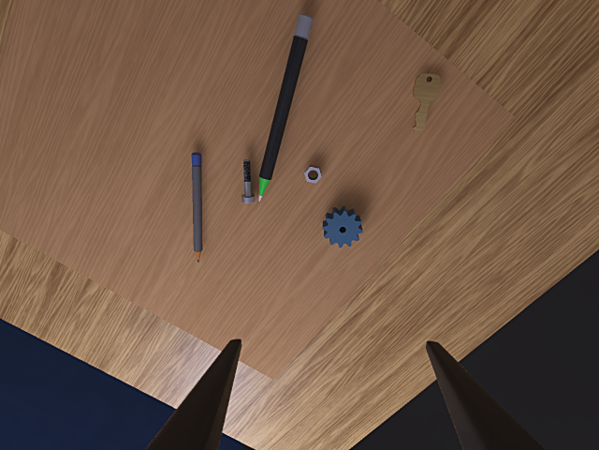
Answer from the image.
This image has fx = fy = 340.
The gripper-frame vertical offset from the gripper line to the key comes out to 108 mm up.
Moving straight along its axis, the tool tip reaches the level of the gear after 149 mm.
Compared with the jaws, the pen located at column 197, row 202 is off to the left.
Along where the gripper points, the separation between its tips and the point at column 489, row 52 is 146 mm.
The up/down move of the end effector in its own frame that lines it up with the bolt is 40 mm up.
